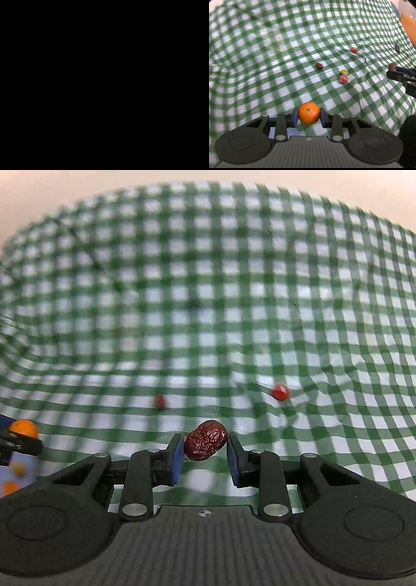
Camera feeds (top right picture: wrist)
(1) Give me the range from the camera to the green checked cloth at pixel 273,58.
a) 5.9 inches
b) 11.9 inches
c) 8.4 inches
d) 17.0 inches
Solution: d
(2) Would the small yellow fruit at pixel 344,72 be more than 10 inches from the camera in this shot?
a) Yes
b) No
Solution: a
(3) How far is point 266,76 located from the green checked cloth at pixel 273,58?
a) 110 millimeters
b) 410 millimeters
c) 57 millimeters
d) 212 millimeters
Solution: a
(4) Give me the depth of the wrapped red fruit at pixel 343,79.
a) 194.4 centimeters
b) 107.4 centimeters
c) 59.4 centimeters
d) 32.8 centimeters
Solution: d
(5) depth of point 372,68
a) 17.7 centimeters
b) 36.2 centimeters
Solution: b
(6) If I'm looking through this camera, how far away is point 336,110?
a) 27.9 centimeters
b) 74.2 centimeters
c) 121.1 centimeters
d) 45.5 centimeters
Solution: a
